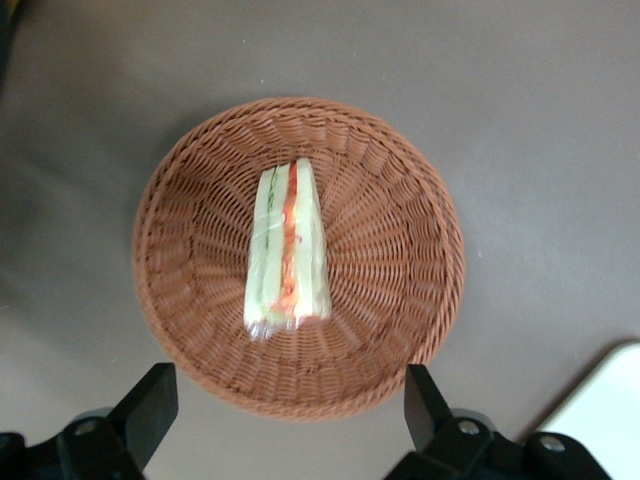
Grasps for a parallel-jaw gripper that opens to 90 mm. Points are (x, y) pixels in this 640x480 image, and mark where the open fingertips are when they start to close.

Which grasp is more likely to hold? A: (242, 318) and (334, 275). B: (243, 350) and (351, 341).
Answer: A

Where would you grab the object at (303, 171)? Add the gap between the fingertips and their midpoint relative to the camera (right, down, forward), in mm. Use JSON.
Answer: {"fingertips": [[234, 282], [334, 275]], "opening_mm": 76, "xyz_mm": [-30, 26, 292]}

